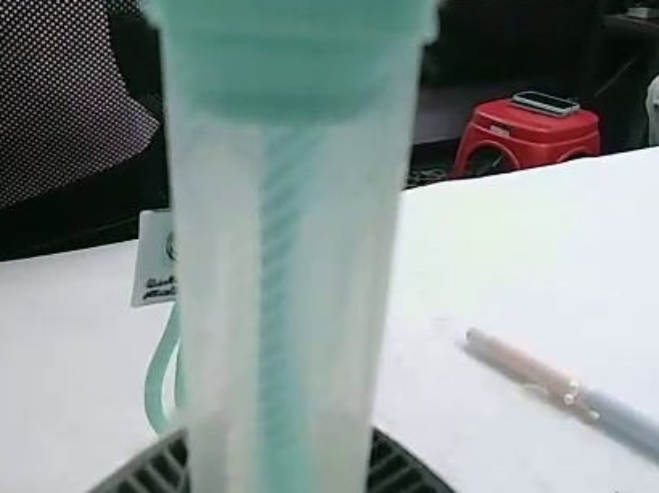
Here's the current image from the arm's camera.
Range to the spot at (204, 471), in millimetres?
Maybe 106 mm.
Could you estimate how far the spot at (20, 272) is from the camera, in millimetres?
Depth: 443 mm.
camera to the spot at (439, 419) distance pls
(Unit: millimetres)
It's about 316 mm away.
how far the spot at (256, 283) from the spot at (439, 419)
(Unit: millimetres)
The distance is about 242 mm.
